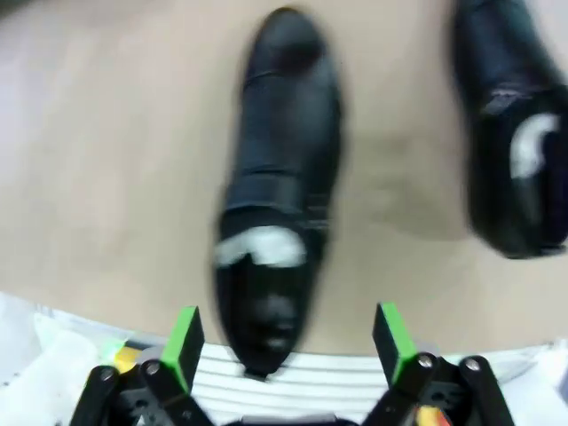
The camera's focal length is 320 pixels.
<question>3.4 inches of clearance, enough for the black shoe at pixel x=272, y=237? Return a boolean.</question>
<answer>True</answer>
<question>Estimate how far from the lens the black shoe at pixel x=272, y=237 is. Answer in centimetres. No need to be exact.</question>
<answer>Around 18 centimetres</answer>
